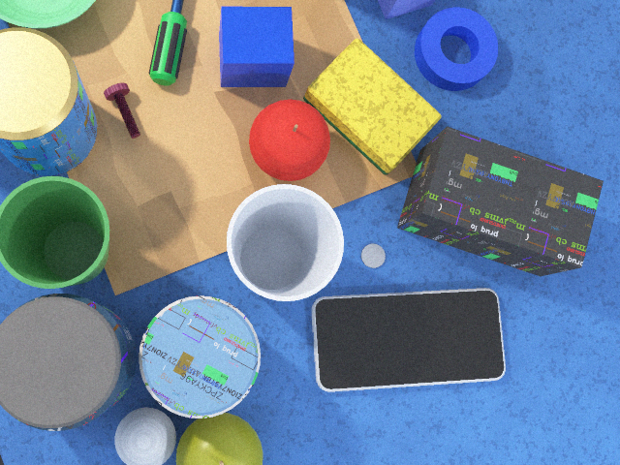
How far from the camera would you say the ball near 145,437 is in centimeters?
52.7

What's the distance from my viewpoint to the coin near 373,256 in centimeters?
61.2

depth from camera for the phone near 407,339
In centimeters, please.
59.9

